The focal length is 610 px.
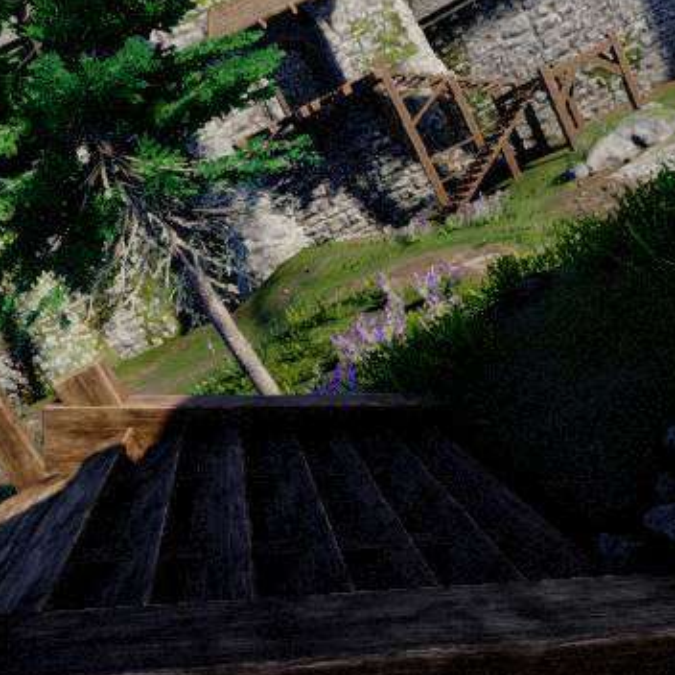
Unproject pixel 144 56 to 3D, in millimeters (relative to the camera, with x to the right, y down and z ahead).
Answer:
(-1909, -2790, 5971)

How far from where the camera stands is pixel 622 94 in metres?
27.6

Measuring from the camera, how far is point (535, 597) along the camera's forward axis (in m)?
2.31

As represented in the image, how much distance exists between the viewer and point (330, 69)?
82.6ft

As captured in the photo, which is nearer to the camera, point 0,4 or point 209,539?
point 209,539

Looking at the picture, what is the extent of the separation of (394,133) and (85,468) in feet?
76.0

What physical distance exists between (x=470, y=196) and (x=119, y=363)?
16.7 meters

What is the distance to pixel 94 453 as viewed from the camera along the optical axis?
442 cm

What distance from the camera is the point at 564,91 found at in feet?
73.1

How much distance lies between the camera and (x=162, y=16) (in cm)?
822

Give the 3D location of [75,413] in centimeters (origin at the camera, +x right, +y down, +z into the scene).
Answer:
(-195, 56, 457)

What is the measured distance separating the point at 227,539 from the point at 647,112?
20552 millimetres

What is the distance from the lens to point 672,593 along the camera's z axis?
2.37m

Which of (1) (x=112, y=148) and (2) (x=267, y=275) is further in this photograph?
(2) (x=267, y=275)

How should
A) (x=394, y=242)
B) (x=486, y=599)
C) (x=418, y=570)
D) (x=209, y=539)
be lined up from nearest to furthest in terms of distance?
(x=486, y=599), (x=418, y=570), (x=209, y=539), (x=394, y=242)

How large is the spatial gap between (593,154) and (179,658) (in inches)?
793

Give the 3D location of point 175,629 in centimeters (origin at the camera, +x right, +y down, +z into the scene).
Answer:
(-53, 95, 202)

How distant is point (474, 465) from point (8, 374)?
89.8 ft

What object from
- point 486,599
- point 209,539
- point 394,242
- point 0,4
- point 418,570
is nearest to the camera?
point 486,599

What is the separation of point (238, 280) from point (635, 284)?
22358 mm

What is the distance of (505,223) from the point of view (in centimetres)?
1709

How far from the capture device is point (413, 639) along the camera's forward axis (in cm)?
203

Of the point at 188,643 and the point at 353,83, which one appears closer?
the point at 188,643
